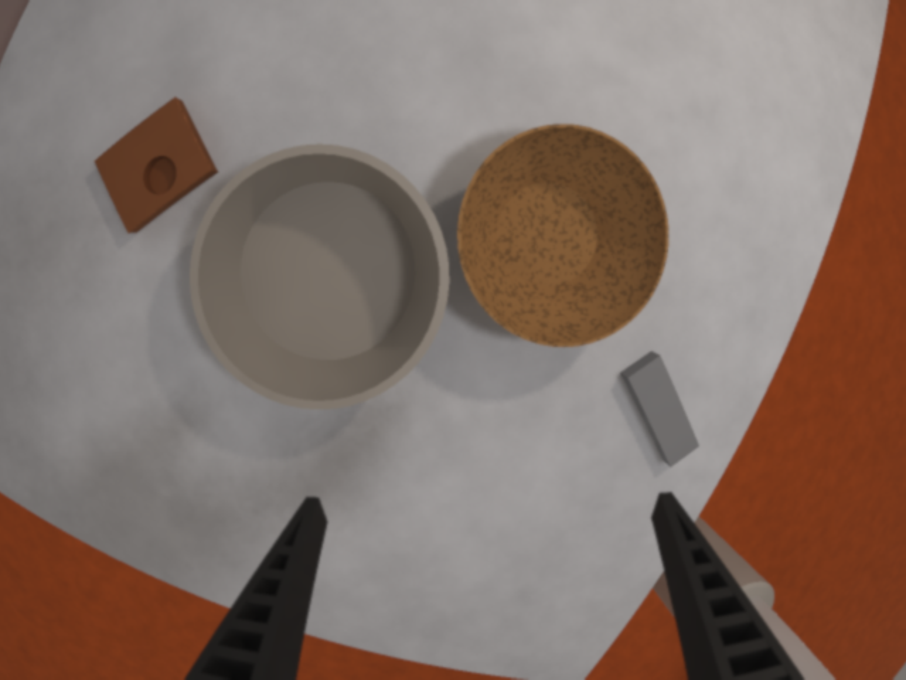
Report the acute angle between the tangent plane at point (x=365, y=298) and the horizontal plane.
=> Approx. 0 deg.
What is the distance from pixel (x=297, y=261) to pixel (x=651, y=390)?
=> Approx. 22.5 centimetres.
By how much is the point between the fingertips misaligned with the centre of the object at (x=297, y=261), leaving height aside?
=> Approx. 7.8 centimetres.
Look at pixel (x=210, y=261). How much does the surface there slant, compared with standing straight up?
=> Approx. 12 deg.
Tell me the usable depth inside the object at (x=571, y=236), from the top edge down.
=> Approx. 3.7 centimetres.
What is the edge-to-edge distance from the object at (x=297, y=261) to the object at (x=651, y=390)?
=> Approx. 12.9 centimetres.
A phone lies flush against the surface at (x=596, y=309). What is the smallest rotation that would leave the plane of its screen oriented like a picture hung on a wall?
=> Approx. 34 deg.
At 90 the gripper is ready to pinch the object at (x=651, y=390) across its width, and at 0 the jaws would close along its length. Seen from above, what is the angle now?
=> Approx. 60 deg.
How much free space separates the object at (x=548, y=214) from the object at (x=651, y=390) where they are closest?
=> Approx. 5.2 centimetres.
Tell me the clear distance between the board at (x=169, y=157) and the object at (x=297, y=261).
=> Approx. 2.9 centimetres.
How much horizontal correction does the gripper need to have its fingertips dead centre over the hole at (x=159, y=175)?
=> Approx. 18.9 centimetres.
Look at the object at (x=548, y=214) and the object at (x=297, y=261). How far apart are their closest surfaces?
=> Approx. 0.6 centimetres.
